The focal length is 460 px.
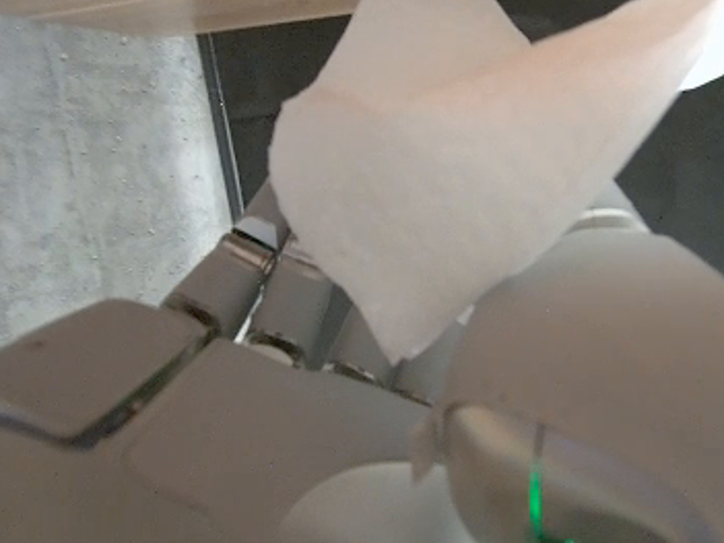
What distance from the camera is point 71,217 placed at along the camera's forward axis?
54.9 cm

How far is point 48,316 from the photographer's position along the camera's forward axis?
1.755ft

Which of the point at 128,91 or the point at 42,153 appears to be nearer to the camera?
the point at 42,153

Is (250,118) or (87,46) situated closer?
(87,46)

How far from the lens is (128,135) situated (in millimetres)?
605

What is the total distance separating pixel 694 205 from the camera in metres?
0.441

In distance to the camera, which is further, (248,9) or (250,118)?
(250,118)

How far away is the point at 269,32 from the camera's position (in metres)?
0.598

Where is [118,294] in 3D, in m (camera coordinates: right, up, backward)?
(-0.316, -0.027, -0.613)

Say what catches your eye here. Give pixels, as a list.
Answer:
- cloth (518, 126)

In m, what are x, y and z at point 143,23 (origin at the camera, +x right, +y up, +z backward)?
(-0.249, 0.262, -0.533)

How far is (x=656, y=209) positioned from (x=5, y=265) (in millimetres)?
675

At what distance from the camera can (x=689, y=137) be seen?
0.428 metres

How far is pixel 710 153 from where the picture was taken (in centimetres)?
42.3

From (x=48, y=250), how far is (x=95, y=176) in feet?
0.324

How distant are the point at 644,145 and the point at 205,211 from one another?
0.599 m

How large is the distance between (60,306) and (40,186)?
127mm

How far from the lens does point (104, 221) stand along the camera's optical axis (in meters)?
0.586
